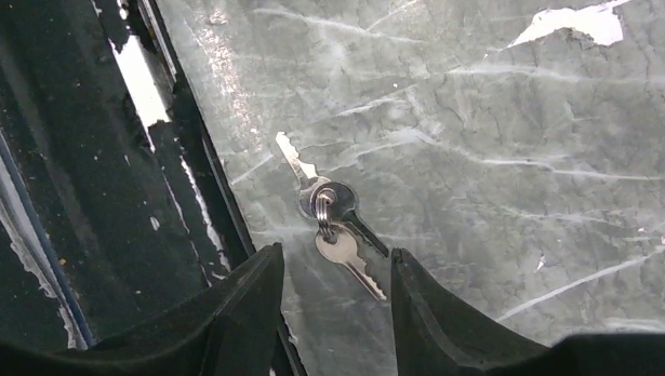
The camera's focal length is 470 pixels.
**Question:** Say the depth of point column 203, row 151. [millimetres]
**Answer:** 162 millimetres

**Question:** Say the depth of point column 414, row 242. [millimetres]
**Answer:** 156 millimetres

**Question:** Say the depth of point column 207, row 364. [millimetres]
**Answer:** 72 millimetres

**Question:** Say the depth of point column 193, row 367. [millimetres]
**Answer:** 66 millimetres

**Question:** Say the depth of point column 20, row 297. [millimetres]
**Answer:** 173 millimetres

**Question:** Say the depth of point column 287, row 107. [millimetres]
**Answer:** 156 millimetres

